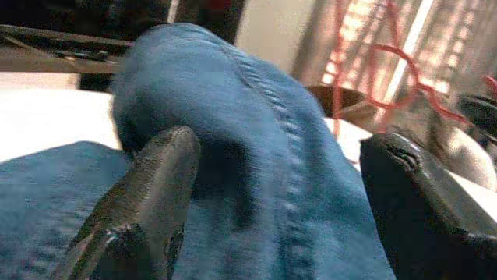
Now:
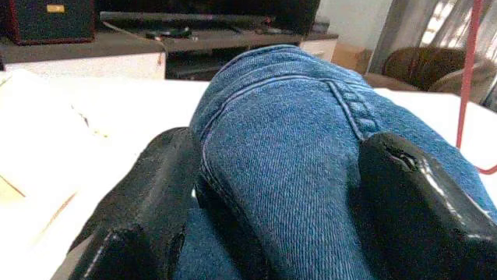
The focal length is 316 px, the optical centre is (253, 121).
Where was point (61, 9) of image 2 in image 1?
out of view
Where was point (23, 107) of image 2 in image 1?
out of view
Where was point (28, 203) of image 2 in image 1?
out of view
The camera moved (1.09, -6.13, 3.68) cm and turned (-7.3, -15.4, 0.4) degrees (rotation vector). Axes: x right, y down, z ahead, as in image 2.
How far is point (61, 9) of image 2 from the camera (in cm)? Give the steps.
Match in image 1: out of view, so can't triangulate
Depth ≈ 98.9 cm
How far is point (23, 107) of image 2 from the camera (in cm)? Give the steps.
Match in image 1: out of view, so can't triangulate
Depth ≈ 31.5 cm
